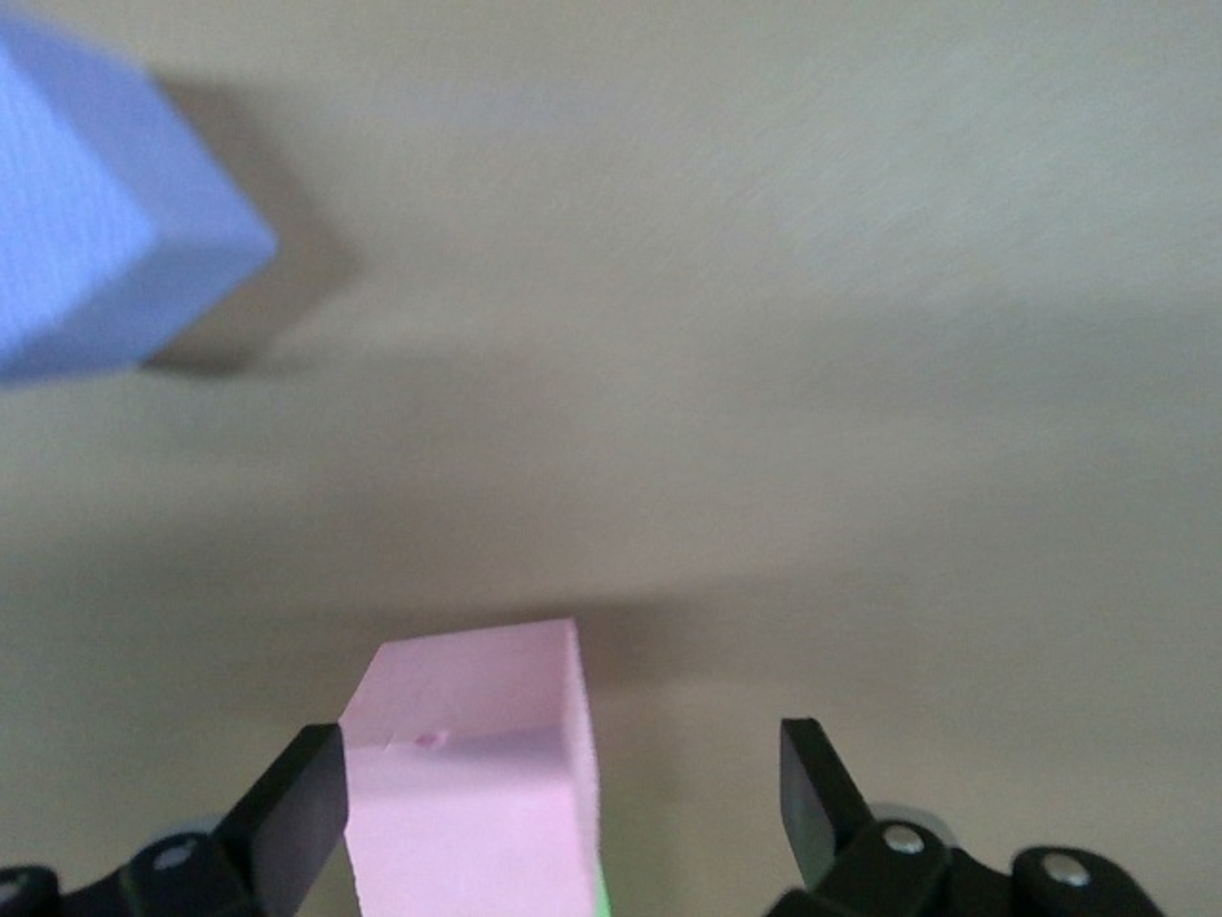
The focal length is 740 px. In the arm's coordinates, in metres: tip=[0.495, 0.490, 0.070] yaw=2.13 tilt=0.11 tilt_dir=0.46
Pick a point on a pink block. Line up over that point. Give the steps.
Pink block: pixel (478, 784)
Going straight down, the gripper lands at: (570, 699)
Gap right in the picture: about -0.020 m
Gap up in the picture: about -0.012 m
Picture right, in the arm's axes = (cos(yaw), sin(yaw)) = (cos(2.13), sin(2.13)) = (-0.531, 0.848)
Picture up, in the arm's axes = (-sin(yaw), cos(yaw)) = (-0.848, -0.531)
Move = gap right * picture right + gap up * picture up = -0.020 * (-0.531, 0.848) + (-0.012) * (-0.848, -0.531) = (0.021, -0.011) m
Target = tip + move = (0.495, 0.490) + (0.021, -0.011) = (0.516, 0.479) m
Length of the move = sqrt(0.021^2 + (-0.011)^2) = 0.024 m
Lined up already (within 0.02 m)? 0.024 >= 0.02, so no
